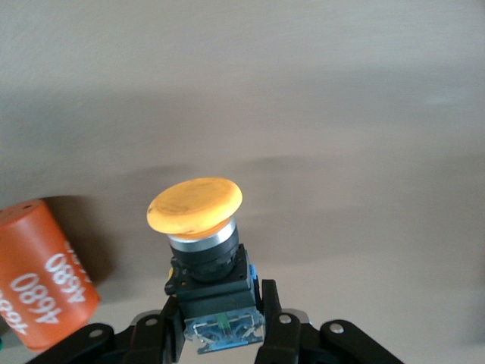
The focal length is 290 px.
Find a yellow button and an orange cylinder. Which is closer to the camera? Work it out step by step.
Yellow button: pixel (192, 206), depth ≈ 11.3 cm
Orange cylinder: pixel (49, 299), depth ≈ 16.9 cm
Compare the depths: 11.3 < 16.9
Answer: yellow button
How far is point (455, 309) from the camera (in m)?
0.254
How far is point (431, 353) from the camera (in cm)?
27.3
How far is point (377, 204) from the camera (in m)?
0.208
